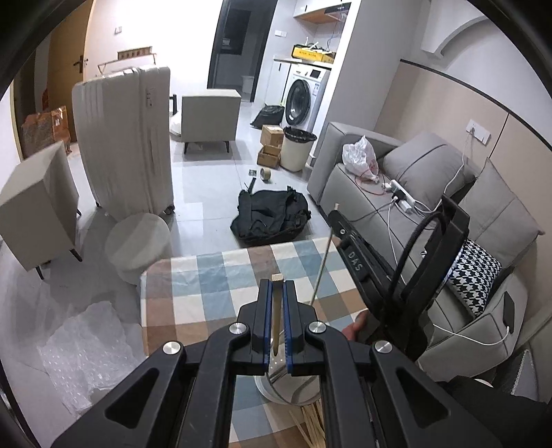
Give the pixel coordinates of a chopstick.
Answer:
(277,310)

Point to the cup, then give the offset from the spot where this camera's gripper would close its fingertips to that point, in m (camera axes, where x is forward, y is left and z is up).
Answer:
(290, 389), offset (0.101, -0.020, -0.174)

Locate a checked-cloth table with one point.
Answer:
(221,276)

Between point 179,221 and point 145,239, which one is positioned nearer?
point 145,239

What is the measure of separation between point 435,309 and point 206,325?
0.696m

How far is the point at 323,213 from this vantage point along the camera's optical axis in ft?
4.134

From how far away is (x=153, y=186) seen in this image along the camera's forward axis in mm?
781

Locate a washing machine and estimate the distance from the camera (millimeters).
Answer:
(304,97), 1563 millimeters

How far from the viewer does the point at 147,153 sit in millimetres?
654

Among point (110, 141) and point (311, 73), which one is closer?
point (110, 141)

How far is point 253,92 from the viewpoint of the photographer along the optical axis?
8.834 ft

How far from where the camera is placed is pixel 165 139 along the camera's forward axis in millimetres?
709

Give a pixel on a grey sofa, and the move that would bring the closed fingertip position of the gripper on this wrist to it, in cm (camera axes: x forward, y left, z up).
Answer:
[431,193], offset (70.2, -77.5, 24.2)

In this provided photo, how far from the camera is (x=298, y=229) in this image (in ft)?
3.343

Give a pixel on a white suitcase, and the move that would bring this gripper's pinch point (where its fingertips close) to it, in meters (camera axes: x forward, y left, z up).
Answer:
(128, 138), offset (0.420, 0.510, 0.371)

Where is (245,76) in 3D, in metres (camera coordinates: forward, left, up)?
(3.237, 0.576, 3.057)

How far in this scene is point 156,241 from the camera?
0.676 m

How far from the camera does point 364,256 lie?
16.1 cm

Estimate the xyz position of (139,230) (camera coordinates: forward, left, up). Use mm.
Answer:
(686, 512, 20)

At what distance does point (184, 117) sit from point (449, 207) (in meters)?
1.579

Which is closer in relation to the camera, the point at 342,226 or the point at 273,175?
the point at 342,226

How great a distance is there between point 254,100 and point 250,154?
1.828m

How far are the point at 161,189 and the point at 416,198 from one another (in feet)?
3.958
